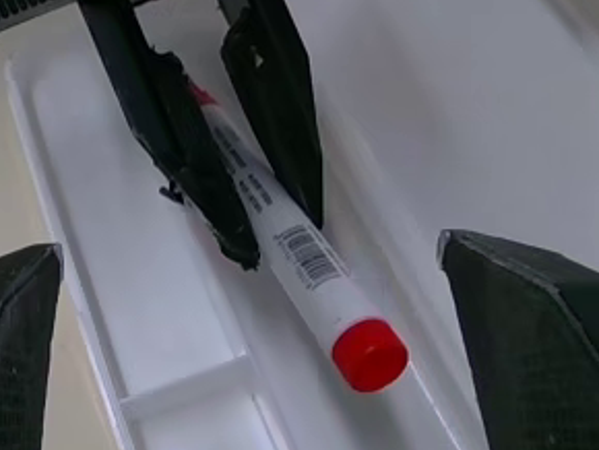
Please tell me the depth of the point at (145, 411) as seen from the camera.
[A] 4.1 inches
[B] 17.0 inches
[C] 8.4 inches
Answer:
C
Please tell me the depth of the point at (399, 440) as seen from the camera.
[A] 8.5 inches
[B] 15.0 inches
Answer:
A
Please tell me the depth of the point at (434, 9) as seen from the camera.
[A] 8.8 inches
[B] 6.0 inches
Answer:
A
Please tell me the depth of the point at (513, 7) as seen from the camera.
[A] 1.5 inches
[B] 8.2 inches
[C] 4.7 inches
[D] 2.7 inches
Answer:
B
